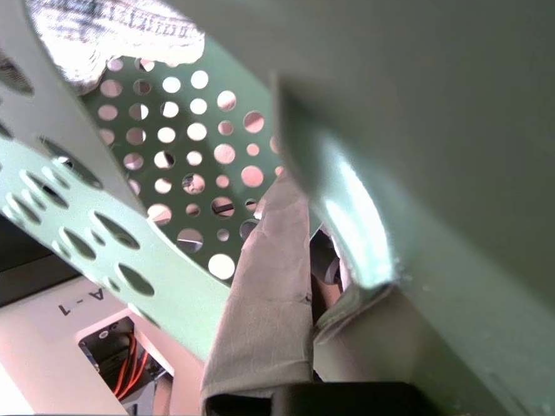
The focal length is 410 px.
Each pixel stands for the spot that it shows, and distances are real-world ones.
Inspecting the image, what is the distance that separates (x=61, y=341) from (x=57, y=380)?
35 mm

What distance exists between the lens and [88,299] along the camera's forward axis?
400 mm

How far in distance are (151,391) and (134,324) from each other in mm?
67

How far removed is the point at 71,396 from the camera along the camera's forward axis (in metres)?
0.339

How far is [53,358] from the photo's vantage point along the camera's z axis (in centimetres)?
35.3

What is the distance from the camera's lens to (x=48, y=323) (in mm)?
371

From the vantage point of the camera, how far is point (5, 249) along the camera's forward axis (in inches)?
15.33

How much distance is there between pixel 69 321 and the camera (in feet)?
1.247

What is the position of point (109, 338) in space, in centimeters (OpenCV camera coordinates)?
(-16.4, 12.7, 39.5)

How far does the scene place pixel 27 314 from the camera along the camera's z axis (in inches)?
14.60

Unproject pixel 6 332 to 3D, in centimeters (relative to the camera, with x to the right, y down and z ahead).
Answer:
(-23.7, 10.9, 35.4)

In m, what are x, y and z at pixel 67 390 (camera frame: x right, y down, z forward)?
(-0.178, 0.154, 0.341)

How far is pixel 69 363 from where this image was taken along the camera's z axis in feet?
1.166

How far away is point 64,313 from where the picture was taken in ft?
1.256
